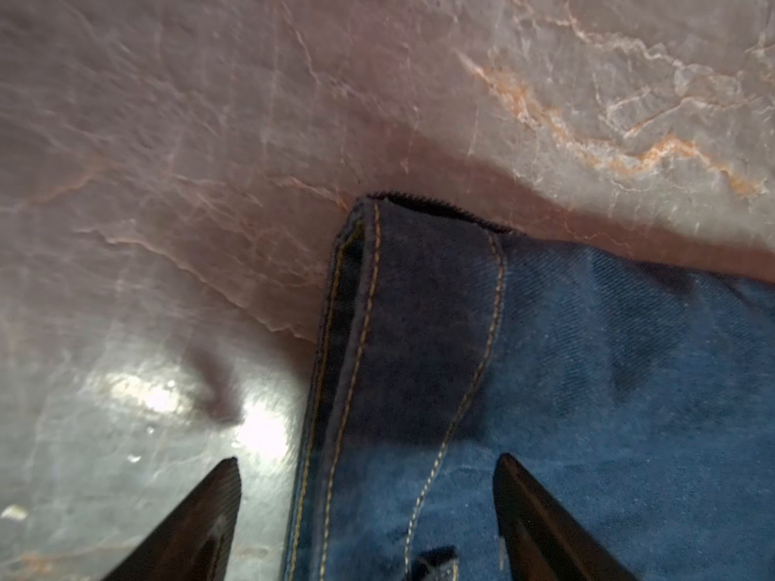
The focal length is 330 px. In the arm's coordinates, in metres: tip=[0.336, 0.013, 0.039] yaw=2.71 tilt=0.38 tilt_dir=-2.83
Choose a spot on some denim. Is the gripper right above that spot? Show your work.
Denim: at (646, 378)
Where the gripper would land: (341, 418)
Offset right in the image ≈ 0.108 m
Offset up in the image ≈ 0.014 m
Image right, in the arm's axes = (cos(yaw), sin(yaw)) = (cos(2.71), sin(2.71)) = (-0.908, 0.418)
Image up, in the arm's axes = (-sin(yaw), cos(yaw)) = (-0.418, -0.908)
Move = offset right · image right + offset up · image up = 0.108 · (-0.908, 0.418) + 0.014 · (-0.418, -0.908) = (-0.104, 0.032) m
Target = tip + move = (0.336, 0.013) + (-0.104, 0.032) = (0.232, 0.045) m
Distance to move = √((-0.104)² + 0.032²) = 0.109 m
Lined up (within 0.02 m)? 0.109 ≥ 0.02, so no
